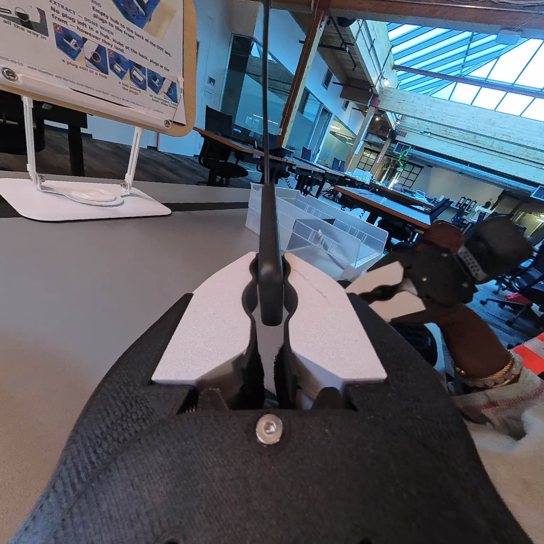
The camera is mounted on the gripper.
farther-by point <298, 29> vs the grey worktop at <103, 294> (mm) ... 4736
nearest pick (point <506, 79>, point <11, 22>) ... point <11, 22>
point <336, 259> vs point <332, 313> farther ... point <336, 259>
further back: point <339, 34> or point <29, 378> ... point <339, 34>
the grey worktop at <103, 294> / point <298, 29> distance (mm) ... 7151
